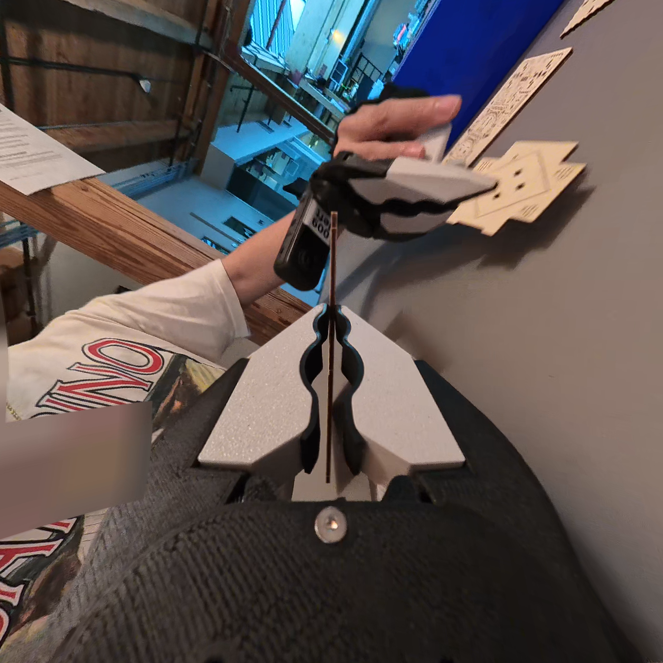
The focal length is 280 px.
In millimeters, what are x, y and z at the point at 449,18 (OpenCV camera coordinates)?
(119, -317, 282)

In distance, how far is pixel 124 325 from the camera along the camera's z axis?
0.414 meters

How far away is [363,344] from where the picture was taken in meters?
0.102

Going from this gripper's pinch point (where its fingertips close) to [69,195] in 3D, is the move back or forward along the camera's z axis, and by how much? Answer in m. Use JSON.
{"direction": "forward", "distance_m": 0.658}

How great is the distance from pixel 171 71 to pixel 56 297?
337.3cm

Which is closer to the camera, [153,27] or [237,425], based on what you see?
[237,425]

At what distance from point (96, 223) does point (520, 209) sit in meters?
1.075

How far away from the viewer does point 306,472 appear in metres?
0.232

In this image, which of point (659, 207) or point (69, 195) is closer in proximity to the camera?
point (659, 207)

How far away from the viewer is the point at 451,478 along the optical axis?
2.41 inches

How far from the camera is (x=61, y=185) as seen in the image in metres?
0.817

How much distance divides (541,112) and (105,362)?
50.9 centimetres

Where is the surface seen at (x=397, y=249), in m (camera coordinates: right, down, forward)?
(0.078, -0.097, 0.328)

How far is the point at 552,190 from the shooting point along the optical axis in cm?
13.4

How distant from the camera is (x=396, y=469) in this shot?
2.54 inches

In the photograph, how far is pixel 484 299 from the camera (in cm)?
16.0

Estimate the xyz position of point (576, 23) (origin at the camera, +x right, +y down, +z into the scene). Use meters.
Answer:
(0.200, -0.250, 0.226)

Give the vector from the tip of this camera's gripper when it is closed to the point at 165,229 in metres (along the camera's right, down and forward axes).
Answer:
(-0.556, -0.328, 0.782)

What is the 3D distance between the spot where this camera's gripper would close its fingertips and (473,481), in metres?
0.108

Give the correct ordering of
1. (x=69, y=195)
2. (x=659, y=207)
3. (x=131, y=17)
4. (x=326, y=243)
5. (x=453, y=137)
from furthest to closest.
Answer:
(x=131, y=17), (x=69, y=195), (x=453, y=137), (x=326, y=243), (x=659, y=207)

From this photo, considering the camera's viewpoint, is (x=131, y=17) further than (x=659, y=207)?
Yes

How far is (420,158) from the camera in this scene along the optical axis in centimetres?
18.8

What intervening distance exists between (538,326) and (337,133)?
222mm

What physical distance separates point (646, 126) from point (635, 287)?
9.1cm

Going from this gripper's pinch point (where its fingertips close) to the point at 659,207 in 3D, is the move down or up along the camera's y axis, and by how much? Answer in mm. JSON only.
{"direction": "up", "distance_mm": 33}

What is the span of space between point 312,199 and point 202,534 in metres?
0.277

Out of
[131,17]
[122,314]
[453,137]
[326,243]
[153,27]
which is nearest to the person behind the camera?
[326,243]
